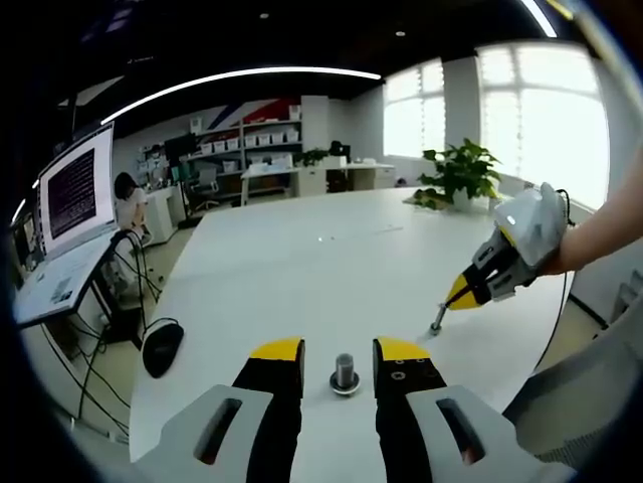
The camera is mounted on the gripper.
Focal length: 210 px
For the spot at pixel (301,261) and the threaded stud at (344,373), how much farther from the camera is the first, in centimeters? 31.9
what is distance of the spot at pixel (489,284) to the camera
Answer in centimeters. 20.8
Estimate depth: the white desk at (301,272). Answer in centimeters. 46.7
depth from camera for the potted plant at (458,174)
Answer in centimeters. 77.0
